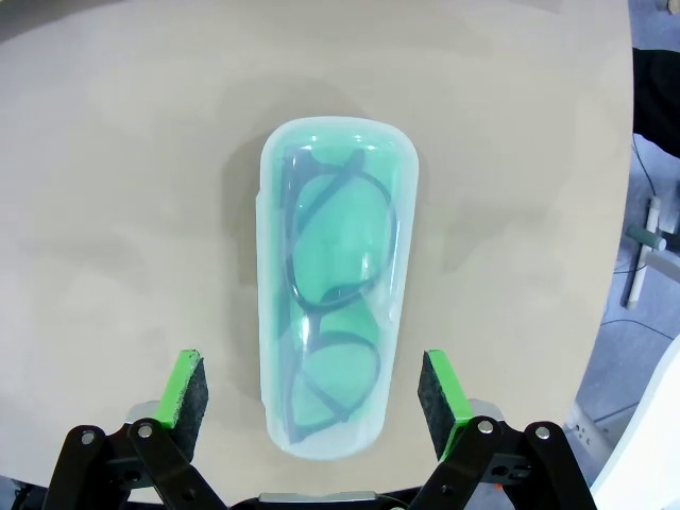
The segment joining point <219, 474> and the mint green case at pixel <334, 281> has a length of 6.7 inches.
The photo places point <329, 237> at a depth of 5.9 inches.
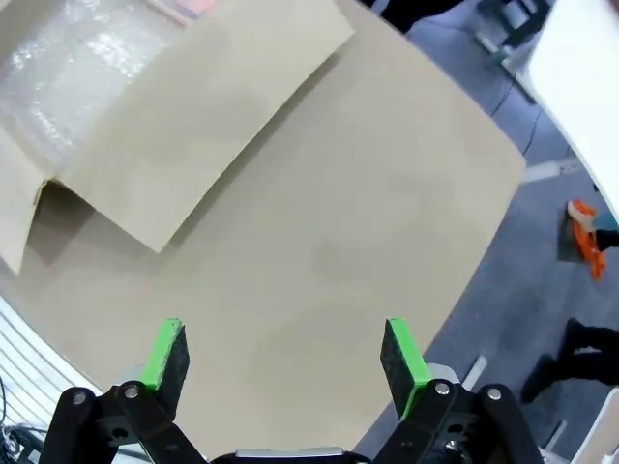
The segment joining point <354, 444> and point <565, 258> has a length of 71.8 inches.
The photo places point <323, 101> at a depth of 15.8 inches.
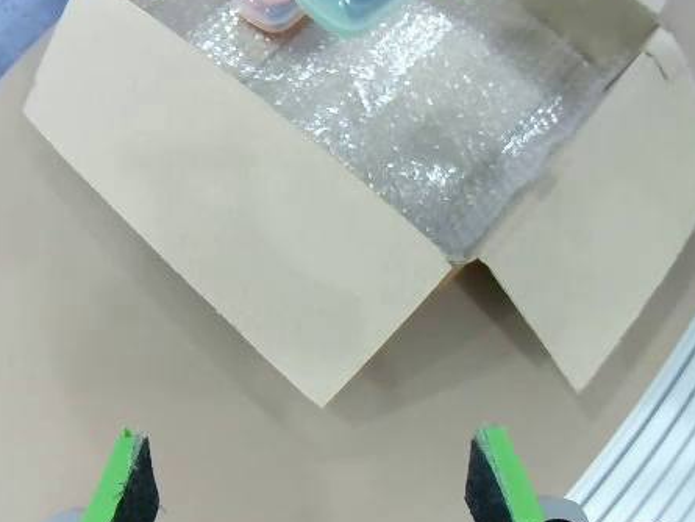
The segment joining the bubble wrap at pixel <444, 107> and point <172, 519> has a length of 14.8 inches.
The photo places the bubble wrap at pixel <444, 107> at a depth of 16.9 inches.
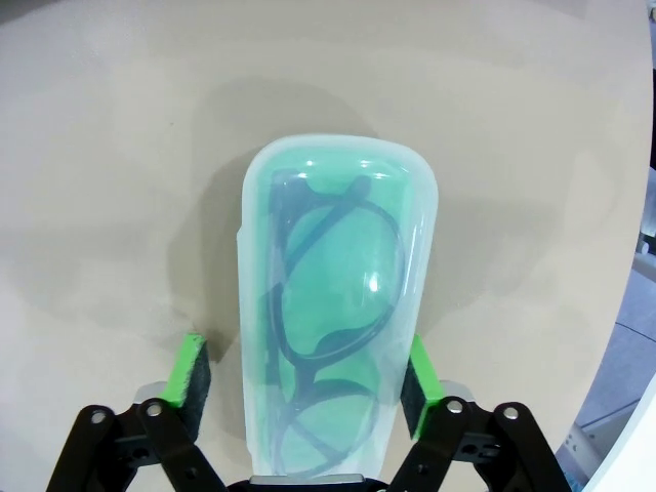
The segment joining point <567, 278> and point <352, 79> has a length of 5.6 inches.
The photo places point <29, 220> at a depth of 4.7 inches.
